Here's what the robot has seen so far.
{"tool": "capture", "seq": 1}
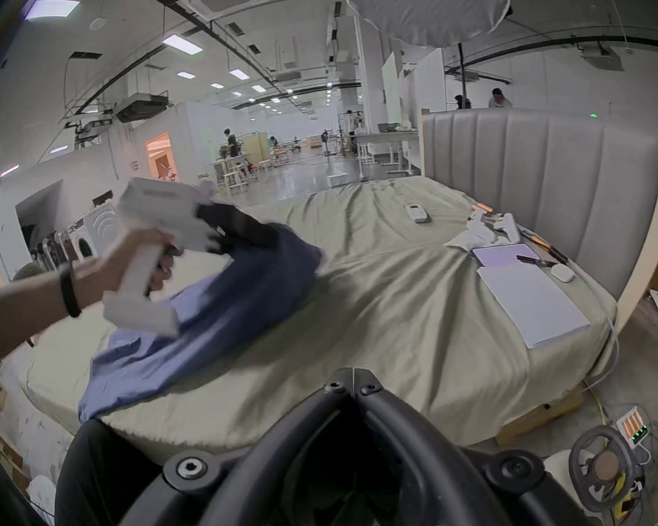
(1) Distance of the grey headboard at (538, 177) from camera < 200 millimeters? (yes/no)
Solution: No.
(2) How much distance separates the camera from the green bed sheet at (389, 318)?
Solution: Measured from the camera, the green bed sheet at (389, 318) is 364 millimeters away.
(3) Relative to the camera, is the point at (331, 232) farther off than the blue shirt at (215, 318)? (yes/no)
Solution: Yes.
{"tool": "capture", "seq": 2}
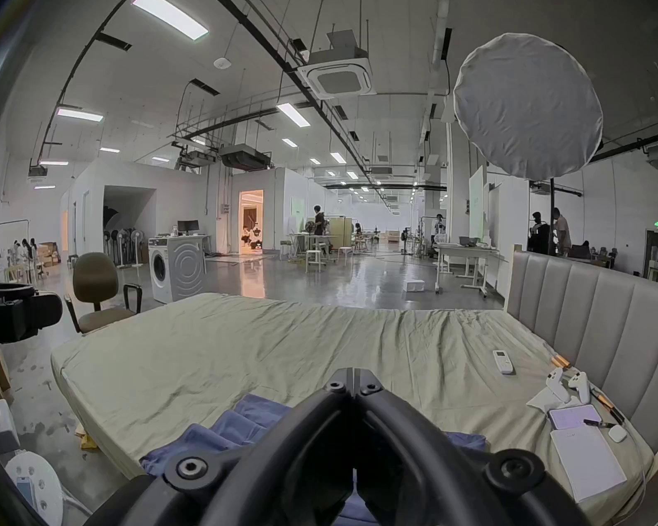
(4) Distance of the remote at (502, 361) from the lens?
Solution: Measured from the camera, the remote at (502, 361) is 585 millimeters away.
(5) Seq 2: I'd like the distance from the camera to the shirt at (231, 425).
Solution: The shirt at (231, 425) has a depth from the camera of 402 millimeters.
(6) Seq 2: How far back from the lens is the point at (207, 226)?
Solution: From where the picture was taken, the point at (207, 226) is about 7477 millimeters away.
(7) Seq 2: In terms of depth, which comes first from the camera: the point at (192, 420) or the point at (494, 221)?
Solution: Of the point at (494, 221) and the point at (192, 420), the one nearer the lens is the point at (192, 420).
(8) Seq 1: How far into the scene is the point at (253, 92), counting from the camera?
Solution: As far as I can tell, the point at (253, 92) is 6149 millimeters from the camera.
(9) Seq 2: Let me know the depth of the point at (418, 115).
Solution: The distance between the lens and the point at (418, 115) is 6327 millimeters.
